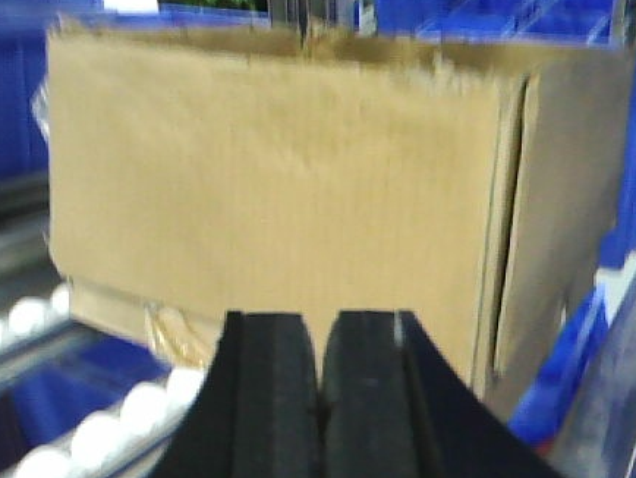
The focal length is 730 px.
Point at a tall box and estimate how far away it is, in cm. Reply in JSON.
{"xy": [292, 184], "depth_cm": 37.3}
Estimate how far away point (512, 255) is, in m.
0.35
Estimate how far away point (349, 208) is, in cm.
36.3
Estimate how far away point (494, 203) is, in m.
0.34
